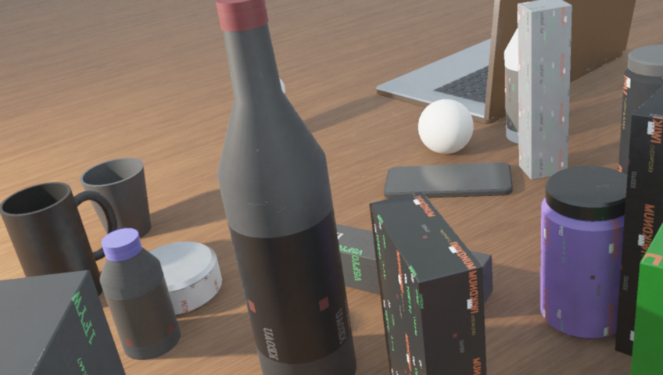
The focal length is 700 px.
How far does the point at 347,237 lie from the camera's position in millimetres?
666

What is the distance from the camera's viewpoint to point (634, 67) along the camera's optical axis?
693 millimetres

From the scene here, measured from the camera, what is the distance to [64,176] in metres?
0.98

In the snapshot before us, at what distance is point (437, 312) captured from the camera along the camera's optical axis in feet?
1.25

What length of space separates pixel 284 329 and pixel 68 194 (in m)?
0.28

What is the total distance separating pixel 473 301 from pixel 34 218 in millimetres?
431

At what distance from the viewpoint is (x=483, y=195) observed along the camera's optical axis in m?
0.78

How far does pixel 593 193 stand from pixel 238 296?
338mm

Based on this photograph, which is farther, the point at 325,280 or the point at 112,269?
the point at 112,269

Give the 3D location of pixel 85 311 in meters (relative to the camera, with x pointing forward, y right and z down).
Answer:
(0.348, -0.122, 0.062)

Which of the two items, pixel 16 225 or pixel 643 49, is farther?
pixel 643 49

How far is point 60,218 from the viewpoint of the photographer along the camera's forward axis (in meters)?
0.65

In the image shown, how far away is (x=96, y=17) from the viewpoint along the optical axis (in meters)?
1.94

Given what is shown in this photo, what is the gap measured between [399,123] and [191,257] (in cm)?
42.2

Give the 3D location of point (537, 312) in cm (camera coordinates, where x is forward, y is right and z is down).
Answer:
(59.5, 17.5, 10.6)

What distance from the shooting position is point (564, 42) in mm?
730

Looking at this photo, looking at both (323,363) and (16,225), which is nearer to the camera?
(323,363)

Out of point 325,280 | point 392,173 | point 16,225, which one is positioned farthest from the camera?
point 392,173

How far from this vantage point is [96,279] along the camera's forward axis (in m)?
0.70

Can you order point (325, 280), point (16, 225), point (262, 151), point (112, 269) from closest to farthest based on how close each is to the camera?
point (262, 151) → point (325, 280) → point (112, 269) → point (16, 225)

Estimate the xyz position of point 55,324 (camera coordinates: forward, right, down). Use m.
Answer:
(0.319, -0.126, 0.062)

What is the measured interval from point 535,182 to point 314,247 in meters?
0.40
